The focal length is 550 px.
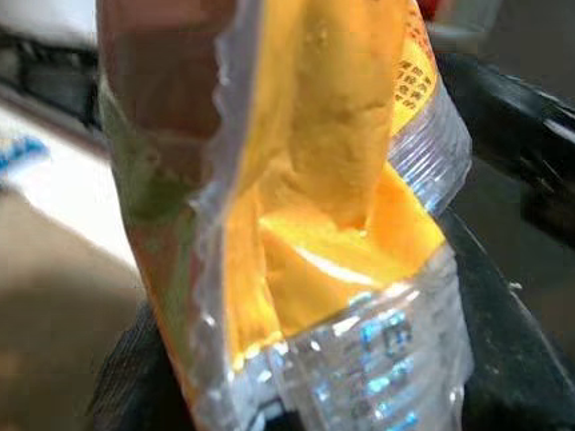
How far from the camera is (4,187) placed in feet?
0.90

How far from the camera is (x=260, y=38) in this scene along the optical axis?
59 mm

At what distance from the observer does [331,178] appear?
0.06m

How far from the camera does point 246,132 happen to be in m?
0.06

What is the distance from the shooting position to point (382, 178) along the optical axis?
0.06 metres

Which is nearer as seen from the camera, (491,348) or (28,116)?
(491,348)

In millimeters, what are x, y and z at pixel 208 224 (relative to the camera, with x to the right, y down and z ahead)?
(-9, 1, 60)

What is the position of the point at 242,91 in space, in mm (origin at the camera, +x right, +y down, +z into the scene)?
(-5, -14, 60)

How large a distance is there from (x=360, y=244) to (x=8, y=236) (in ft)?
0.73

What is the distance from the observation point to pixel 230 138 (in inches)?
2.37

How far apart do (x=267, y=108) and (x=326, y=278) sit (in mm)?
20

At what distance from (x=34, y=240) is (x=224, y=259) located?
0.21 metres

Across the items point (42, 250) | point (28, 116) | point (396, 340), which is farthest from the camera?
point (28, 116)

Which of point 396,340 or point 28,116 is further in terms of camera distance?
point 28,116

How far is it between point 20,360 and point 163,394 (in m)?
0.14

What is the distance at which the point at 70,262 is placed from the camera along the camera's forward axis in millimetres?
235

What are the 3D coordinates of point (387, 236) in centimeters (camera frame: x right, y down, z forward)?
(1.1, 0.2, 6.1)

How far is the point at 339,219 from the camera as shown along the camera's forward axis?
6.2 cm

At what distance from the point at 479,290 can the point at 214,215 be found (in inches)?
1.26

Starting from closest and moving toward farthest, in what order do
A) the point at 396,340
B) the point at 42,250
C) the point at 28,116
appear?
the point at 396,340 < the point at 42,250 < the point at 28,116

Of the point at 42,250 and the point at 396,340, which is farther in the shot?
the point at 42,250

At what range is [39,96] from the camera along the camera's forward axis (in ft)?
1.47
